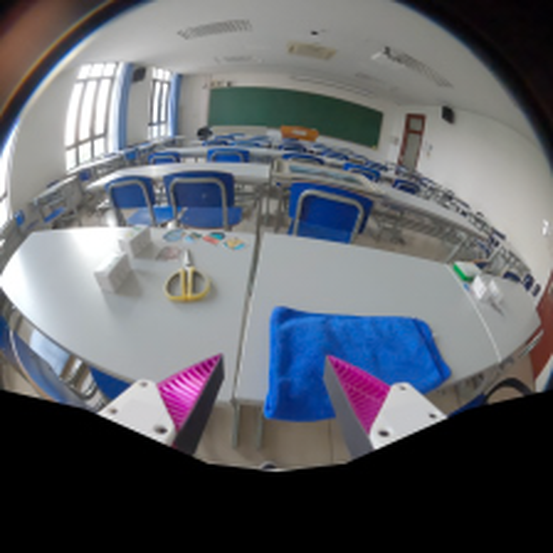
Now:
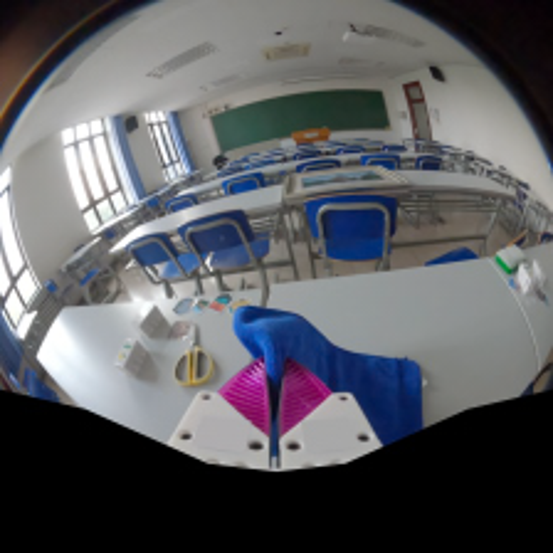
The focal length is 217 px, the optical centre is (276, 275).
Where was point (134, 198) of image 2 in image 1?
[114, 147]
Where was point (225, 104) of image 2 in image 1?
[229, 81]
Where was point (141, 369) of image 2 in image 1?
[123, 284]
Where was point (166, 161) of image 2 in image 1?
[154, 120]
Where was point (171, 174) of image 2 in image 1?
[154, 133]
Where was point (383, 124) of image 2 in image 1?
[372, 143]
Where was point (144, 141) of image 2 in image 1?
[142, 95]
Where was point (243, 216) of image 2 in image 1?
[231, 180]
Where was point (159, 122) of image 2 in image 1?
[163, 80]
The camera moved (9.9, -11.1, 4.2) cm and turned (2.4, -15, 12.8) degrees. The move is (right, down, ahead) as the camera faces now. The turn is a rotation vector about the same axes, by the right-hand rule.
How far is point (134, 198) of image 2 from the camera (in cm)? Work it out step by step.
Same point in image 1: (114, 147)
Lens distortion: too large to triangulate
Estimated depth ≈ 394.7 cm
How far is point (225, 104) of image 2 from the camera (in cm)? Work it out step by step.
Same point in image 1: (229, 81)
Lens distortion: too large to triangulate
Estimated depth ≈ 497.7 cm
